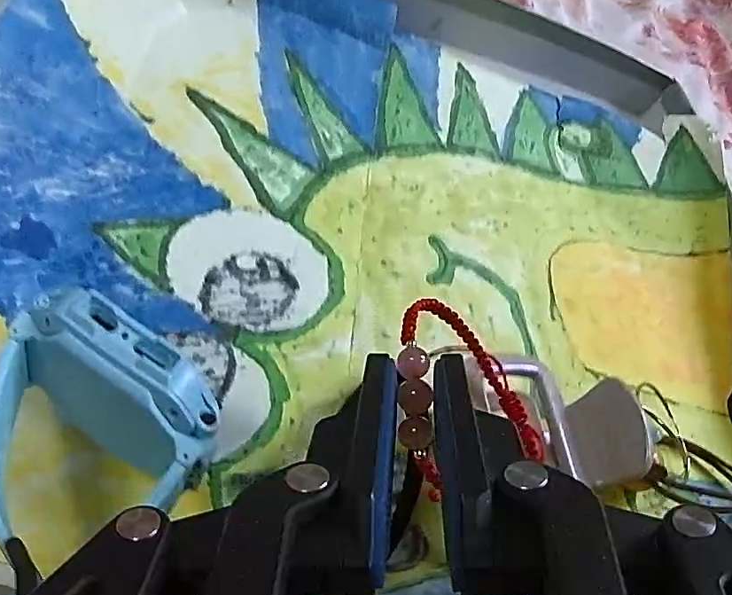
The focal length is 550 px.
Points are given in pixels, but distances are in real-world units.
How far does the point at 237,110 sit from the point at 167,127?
0.03 m

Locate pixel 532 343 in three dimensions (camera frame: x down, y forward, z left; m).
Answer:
(0.018, 0.198, -0.062)

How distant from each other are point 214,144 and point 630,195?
198mm

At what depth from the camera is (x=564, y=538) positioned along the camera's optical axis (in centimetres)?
6.6

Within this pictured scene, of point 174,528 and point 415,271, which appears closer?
point 174,528

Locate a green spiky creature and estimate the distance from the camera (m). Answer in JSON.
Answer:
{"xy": [386, 183], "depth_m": 0.207}

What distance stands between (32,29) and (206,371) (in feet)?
0.49

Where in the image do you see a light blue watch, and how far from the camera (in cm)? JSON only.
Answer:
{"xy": [112, 383], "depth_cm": 11.0}

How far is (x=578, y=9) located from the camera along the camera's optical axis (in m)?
0.49

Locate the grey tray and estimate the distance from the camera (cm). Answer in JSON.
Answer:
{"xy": [515, 19], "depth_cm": 24.4}

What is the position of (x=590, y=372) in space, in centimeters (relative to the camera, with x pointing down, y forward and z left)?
(3.1, 20.1, -8.7)

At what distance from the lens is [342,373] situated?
17.1 centimetres

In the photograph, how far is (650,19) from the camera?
532mm

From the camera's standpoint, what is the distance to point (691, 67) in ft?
1.47

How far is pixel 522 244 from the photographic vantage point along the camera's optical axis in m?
0.22

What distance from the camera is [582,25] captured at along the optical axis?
0.47 m

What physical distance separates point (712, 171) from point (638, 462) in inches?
7.77

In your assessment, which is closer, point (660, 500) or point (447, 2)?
point (660, 500)

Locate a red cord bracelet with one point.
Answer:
[422,401]

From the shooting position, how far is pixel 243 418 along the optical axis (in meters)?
0.15

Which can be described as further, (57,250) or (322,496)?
(57,250)
